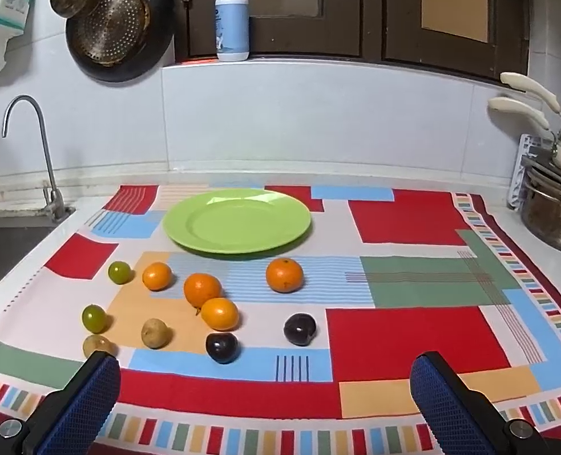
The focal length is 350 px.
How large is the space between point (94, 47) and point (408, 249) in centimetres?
63.4

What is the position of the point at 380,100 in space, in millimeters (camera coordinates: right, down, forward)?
(185, -235, 599)

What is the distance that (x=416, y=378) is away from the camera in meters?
0.103

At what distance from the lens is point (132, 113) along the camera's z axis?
61.5cm

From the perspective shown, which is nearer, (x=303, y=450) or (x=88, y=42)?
(x=303, y=450)

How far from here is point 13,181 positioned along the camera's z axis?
2.194 ft

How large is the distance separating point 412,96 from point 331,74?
156 mm

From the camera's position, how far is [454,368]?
0.938 ft

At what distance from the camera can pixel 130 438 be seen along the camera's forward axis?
21.6 cm

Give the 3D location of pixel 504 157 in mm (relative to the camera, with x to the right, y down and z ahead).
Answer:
(478, -157, 632)

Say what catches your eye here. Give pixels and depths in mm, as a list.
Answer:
- soap bottle [233,22]: 546 mm
- cloth [410,347]: 314 mm
- green plate [237,222]: 545 mm

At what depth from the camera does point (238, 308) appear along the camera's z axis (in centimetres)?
36.7

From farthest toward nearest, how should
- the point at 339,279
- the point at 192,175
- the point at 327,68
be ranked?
the point at 192,175 → the point at 327,68 → the point at 339,279

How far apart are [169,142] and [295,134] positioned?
0.795ft

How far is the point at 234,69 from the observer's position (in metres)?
0.580

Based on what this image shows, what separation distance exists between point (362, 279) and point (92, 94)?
602 millimetres

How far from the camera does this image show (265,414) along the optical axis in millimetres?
248

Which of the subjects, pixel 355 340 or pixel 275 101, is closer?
pixel 355 340
